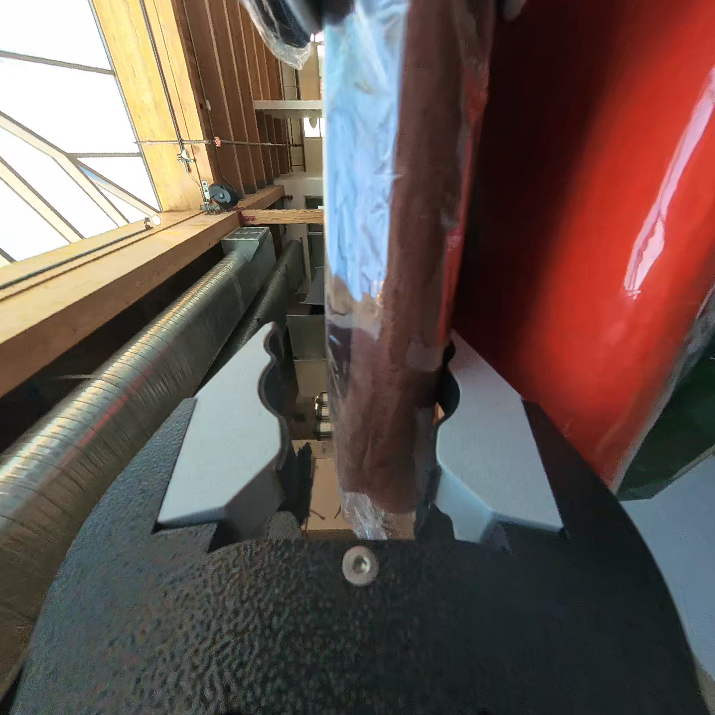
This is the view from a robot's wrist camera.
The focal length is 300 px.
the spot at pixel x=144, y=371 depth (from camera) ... 206.6 cm
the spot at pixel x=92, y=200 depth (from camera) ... 382.2 cm
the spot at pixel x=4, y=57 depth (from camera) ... 304.3 cm
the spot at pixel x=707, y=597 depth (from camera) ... 25.7 cm
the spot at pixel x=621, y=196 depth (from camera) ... 8.4 cm
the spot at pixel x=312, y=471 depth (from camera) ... 228.2 cm
